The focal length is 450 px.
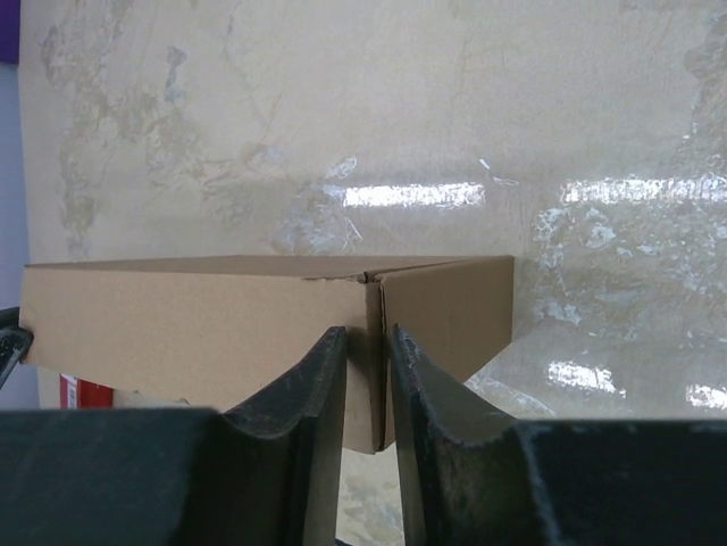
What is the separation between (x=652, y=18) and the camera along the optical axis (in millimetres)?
250

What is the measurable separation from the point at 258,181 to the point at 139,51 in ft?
0.76

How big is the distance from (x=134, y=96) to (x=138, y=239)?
0.16 meters

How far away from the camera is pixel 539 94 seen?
0.28 metres

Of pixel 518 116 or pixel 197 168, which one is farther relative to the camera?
pixel 197 168

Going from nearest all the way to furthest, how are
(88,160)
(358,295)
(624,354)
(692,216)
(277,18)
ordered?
1. (358,295)
2. (692,216)
3. (624,354)
4. (277,18)
5. (88,160)

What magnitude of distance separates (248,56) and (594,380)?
39.1 cm

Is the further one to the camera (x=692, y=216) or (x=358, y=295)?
(x=692, y=216)

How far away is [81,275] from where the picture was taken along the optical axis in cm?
24.2

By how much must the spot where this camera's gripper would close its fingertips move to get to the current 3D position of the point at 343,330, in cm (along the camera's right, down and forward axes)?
(-0.8, -0.2, -1.1)

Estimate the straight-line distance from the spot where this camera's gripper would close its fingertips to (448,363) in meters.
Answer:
0.07

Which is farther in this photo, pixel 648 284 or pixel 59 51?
pixel 59 51

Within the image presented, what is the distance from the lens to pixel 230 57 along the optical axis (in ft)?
1.37

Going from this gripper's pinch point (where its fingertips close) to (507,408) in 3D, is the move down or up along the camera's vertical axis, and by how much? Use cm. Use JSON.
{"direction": "down", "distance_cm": 7.3}

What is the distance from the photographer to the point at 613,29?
26.0 cm

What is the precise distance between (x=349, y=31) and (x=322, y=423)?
1.167 ft

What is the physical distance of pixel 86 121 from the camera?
0.55 meters

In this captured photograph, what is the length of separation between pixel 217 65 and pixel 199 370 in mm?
349

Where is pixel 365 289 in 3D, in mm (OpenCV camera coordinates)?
(-2, 3, 144)

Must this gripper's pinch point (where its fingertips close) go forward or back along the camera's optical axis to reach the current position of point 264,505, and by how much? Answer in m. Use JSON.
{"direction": "back", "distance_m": 0.103}

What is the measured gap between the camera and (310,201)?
0.38 metres

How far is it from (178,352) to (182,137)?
1.112 feet

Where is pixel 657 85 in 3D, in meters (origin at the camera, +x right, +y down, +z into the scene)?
(0.162, -0.111, 0.252)

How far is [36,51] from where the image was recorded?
0.60 m

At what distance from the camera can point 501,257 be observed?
0.28 metres

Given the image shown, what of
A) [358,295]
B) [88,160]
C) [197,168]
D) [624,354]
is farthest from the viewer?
[88,160]

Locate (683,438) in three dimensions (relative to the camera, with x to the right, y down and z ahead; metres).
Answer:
(0.023, 0.012, 0.032)
